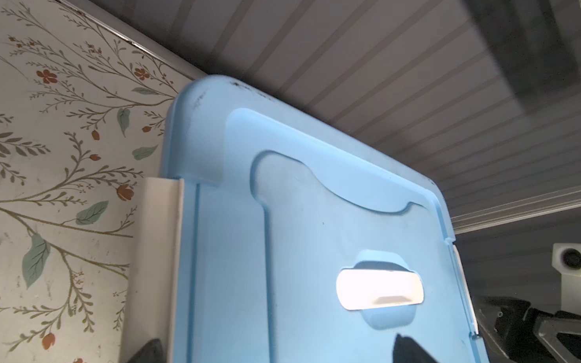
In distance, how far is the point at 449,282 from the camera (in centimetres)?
27.8

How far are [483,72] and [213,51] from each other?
1.295 feet

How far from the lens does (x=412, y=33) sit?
36.6 cm

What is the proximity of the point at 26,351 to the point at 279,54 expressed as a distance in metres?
0.403

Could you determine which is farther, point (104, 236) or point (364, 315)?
point (104, 236)

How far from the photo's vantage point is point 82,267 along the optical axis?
22.2cm

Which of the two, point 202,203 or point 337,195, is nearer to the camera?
point 202,203

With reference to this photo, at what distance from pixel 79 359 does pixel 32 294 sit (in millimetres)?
62

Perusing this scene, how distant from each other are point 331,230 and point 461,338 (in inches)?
7.58

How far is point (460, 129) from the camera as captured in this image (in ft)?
1.682

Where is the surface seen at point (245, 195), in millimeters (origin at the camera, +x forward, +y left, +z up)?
(149, 26, -8)

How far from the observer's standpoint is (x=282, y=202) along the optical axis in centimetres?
16.6

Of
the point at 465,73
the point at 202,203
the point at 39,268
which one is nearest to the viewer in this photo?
the point at 202,203

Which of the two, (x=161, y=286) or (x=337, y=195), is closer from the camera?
(x=161, y=286)

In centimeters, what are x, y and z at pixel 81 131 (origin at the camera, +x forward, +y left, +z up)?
(26.1, 21.0, 4.6)

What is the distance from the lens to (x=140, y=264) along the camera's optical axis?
0.101 metres

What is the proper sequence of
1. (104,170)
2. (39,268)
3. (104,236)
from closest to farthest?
(39,268) < (104,236) < (104,170)

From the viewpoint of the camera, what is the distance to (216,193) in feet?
0.447

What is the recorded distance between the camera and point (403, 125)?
1.667 ft

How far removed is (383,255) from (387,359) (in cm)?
7.1

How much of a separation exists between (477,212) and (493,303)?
56.8 centimetres

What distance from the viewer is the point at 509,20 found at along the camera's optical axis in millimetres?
350

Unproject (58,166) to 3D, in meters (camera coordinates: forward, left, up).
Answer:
(0.238, 0.216, 0.012)
